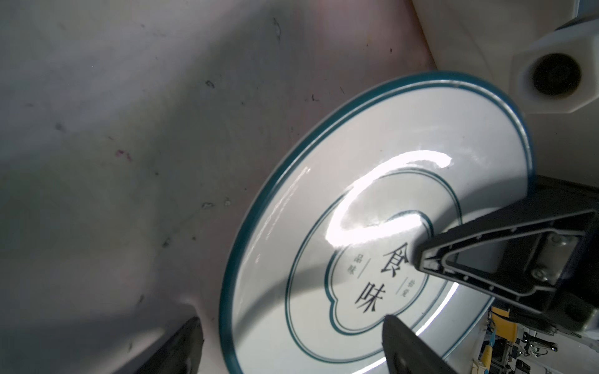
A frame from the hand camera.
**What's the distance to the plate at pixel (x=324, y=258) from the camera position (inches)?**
4.1

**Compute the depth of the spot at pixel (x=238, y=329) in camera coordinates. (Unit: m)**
0.086

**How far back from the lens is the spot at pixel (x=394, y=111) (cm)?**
8.5

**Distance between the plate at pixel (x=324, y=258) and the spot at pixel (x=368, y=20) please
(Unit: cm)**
15.0

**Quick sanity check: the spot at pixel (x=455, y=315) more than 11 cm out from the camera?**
yes

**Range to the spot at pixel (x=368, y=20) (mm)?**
141

